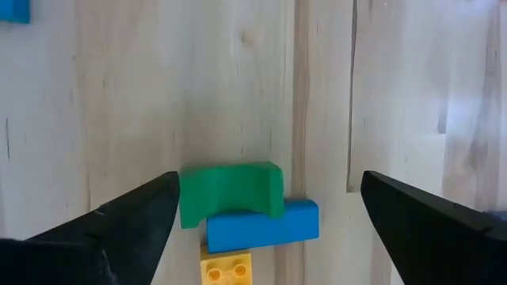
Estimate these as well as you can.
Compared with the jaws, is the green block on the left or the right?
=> Left
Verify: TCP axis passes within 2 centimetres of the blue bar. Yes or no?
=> No
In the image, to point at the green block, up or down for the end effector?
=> Down
